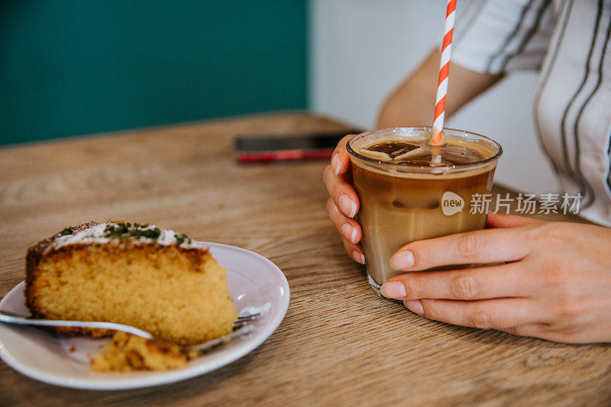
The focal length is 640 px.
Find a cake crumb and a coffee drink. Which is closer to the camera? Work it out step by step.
Cake crumb: pixel (137, 355), depth ~ 31.0 cm
Coffee drink: pixel (417, 188), depth ~ 34.5 cm
Depths: 31.0 < 34.5
Answer: cake crumb
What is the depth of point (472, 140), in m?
0.389
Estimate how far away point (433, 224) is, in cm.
35.5
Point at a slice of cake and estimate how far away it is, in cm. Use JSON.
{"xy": [130, 281], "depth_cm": 33.7}
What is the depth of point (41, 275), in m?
0.341
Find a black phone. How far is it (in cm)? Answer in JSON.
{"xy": [287, 146], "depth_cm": 66.9}
